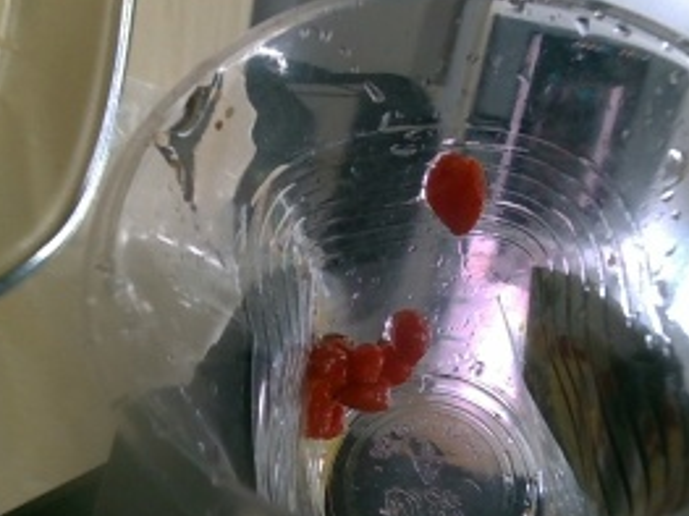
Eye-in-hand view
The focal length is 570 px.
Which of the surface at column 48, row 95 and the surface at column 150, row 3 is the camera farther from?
The surface at column 150, row 3
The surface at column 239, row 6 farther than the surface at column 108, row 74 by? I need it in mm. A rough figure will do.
308 mm
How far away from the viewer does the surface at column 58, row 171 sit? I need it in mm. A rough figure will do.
135 mm
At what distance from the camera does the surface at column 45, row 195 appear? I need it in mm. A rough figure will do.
133 mm
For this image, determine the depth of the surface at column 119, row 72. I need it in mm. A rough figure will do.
139 mm
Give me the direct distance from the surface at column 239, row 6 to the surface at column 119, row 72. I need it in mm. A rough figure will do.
342 mm
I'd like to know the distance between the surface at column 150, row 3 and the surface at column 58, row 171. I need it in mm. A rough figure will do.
258 mm
